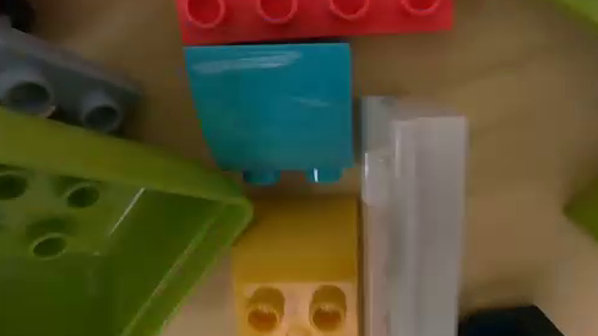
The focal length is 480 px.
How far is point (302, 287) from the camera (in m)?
0.119
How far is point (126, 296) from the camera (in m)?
0.117
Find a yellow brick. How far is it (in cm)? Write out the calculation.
Location: (298, 302)
Opposite edges: (234, 300), (359, 299)
Size in pixels = sqrt((359 - 234)^2 + (300 - 299)^2) = 125 px
Physical size: about 3.1 cm
Distance from the camera = focal length * physical size / size in pixels = 480 * 3.1 / 125 = 11.9 cm
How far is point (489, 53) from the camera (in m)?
0.124
